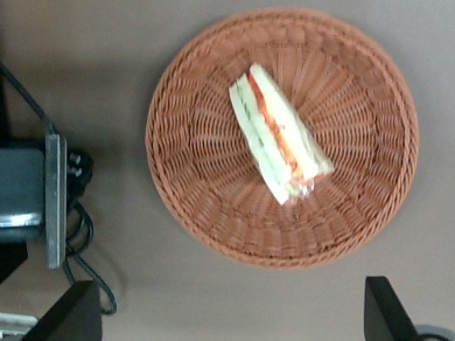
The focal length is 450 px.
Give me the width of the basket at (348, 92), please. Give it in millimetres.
The basket at (348, 92): about 296mm.
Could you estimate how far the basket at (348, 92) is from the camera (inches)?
Looks like 20.3in.
